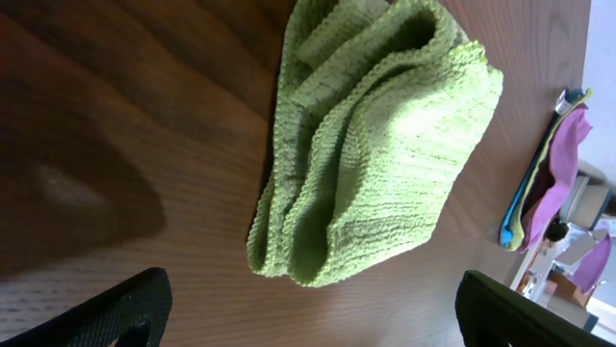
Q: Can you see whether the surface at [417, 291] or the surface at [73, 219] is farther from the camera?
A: surface at [417, 291]
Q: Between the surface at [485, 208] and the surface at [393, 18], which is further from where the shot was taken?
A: surface at [485, 208]
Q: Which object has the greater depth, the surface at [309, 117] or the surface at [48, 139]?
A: surface at [309, 117]
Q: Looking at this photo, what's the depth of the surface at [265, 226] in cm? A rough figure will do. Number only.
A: 13
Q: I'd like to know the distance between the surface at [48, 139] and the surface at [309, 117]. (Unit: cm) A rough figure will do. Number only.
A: 8
